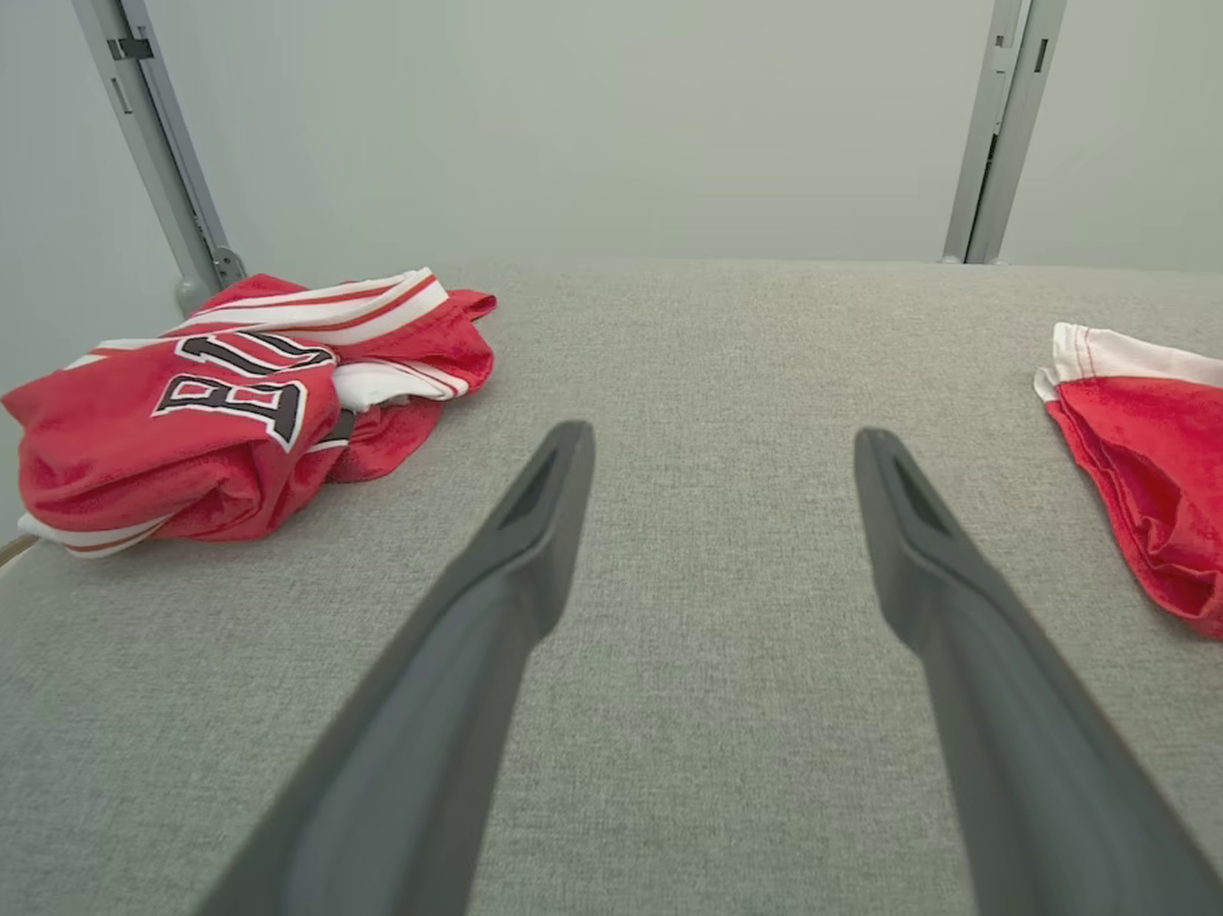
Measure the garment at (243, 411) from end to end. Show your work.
Real size ~ 24.7 cm
Edges: (26, 507), (493, 303)
Size in the image = sqrt((493 - 26)**2 + (507 - 303)**2) = 510 px
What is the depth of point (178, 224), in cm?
76.7
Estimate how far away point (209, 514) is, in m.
0.244
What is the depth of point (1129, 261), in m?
0.876
